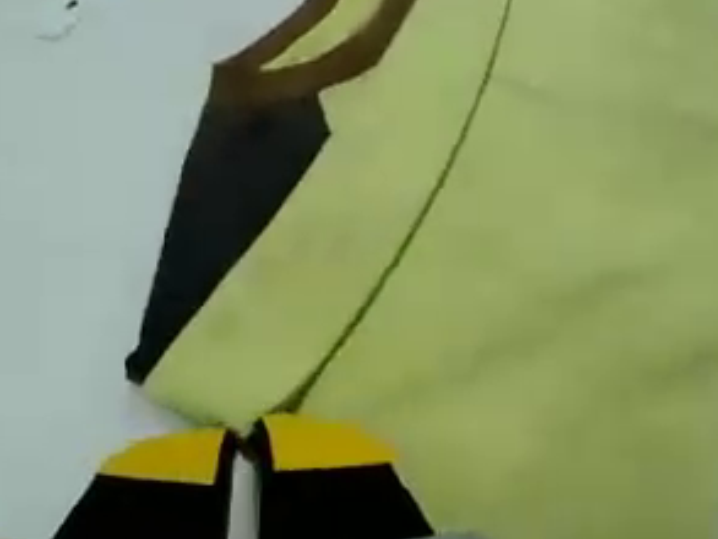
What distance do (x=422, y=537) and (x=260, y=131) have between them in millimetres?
157

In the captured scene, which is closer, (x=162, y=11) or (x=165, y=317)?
(x=165, y=317)

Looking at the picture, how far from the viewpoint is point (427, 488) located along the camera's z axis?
129mm

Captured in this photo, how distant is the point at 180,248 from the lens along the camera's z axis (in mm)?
171

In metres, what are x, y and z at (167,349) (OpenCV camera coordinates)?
(-0.057, 0.026, 0.151)

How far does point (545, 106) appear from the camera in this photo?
0.582 ft

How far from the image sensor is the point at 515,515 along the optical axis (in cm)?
12.3

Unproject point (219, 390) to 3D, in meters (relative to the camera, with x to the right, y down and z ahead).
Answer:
(-0.036, 0.034, 0.136)

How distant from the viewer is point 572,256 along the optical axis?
15.3 cm

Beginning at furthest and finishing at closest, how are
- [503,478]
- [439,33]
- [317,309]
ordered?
1. [439,33]
2. [317,309]
3. [503,478]

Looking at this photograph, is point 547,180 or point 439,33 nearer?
point 547,180

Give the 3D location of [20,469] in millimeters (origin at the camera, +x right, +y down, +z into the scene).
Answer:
(-109, 74, 142)

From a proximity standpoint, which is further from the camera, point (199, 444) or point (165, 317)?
point (165, 317)

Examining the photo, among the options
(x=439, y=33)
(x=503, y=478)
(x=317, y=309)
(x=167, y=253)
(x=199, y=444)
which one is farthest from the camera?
(x=439, y=33)

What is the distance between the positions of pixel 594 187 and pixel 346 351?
3.84 inches

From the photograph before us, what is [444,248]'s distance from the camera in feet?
0.513

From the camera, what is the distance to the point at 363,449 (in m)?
0.101

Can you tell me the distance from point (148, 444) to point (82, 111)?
194 millimetres

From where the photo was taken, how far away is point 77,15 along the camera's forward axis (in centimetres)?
27.0

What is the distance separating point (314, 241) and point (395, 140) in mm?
46

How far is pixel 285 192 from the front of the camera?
0.578 feet

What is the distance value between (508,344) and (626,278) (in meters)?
0.045

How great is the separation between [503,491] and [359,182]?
0.346 ft
